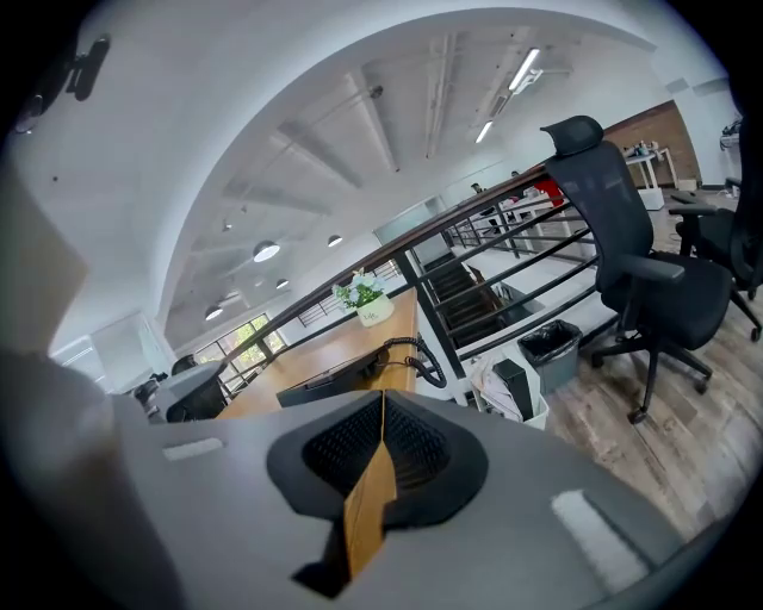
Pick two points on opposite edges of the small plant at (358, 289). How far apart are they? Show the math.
True size ≈ 13.7 cm
Edges: (342, 302), (376, 277)
Size in pixels = √((376 - 342)² + (302 - 277)²) = 42 px
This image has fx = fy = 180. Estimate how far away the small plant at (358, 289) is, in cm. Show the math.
Distance = focal length · true size / size in pixels = 180 · 13.7 / 42 = 58.7 cm
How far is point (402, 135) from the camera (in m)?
3.543
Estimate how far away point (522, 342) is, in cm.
73.6
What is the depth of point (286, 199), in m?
3.844
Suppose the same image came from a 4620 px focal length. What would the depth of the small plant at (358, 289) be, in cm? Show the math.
Distance = focal length · true size / size in pixels = 4620 · 13.7 / 42 = 1507.0 cm
